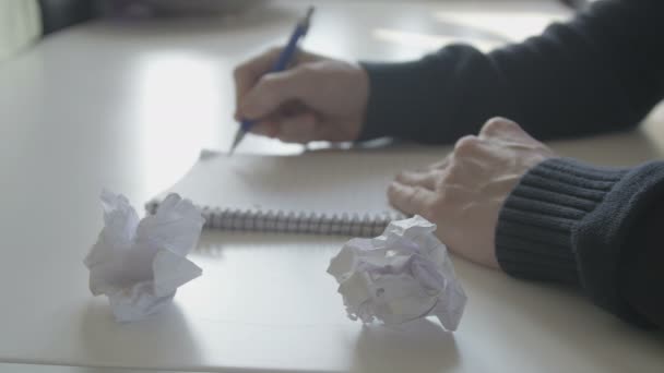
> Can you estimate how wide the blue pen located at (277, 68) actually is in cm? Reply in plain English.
The breadth of the blue pen located at (277, 68) is about 1.0 cm.
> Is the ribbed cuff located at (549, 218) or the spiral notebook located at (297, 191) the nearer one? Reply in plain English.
Of the two, the ribbed cuff located at (549, 218) and the spiral notebook located at (297, 191), the one nearest the camera is the ribbed cuff.
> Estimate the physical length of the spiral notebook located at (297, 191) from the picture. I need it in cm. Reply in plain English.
The true length of the spiral notebook located at (297, 191), not its pixel size, is 21.6 cm.
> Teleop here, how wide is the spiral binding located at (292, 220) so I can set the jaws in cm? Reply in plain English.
The true width of the spiral binding located at (292, 220) is 1.3 cm.
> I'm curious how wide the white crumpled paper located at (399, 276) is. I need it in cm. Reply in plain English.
The width across the white crumpled paper located at (399, 276) works out to 7.5 cm.
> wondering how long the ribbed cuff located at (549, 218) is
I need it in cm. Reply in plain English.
The longest measurement of the ribbed cuff located at (549, 218) is around 8.1 cm.
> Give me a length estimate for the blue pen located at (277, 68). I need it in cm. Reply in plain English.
In real life, the blue pen located at (277, 68) is about 14.6 cm long.
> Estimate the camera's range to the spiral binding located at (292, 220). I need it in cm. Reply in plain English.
The image puts the spiral binding located at (292, 220) at a depth of 79.0 cm.
